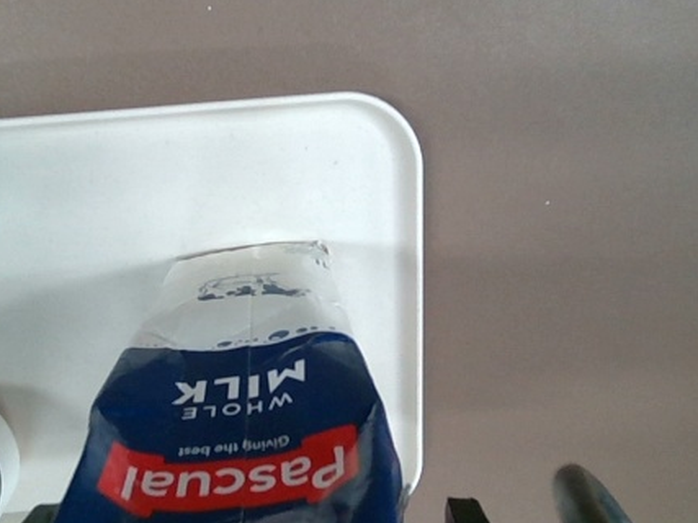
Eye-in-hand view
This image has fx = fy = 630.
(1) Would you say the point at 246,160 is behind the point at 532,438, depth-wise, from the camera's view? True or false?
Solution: False.
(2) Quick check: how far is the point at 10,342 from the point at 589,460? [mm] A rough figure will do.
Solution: Around 309 mm.
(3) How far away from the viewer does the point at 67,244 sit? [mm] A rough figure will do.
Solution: Around 277 mm.
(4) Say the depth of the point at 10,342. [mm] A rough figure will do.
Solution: Around 286 mm.
